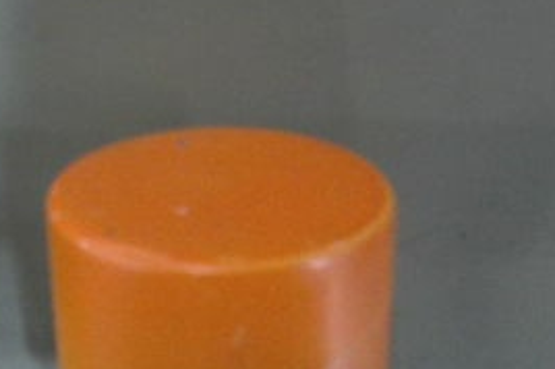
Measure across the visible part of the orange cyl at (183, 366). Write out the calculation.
Physical size ≈ 4.3 cm
Opposite edges: (59, 366), (390, 366)
Apparent size = 390 − 59 = 331 px
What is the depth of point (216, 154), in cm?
14.0
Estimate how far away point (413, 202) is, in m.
0.163
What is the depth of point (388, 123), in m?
0.158
